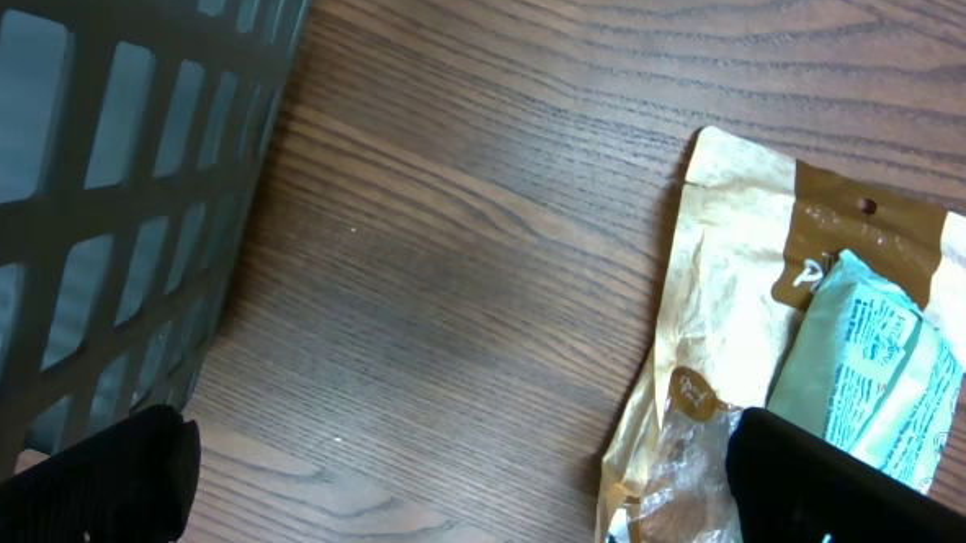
1. Give the up/down error between the gripper's forward axis and the grey basket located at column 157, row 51, measured in the wrist camera view. In cm, please.
up 6.0
2. Depth reading at the tan snack bag located at column 772, row 213, in cm? Digits only.
21.6
3. Does the TCP fall short of the grey basket after 10 cm along its heading?
no
4. How far is the teal packet from the end of the gripper fingers, in cm? Digits only.
18.6
5. Test item: indicate whether the grey basket is located left or right of the gripper.
left
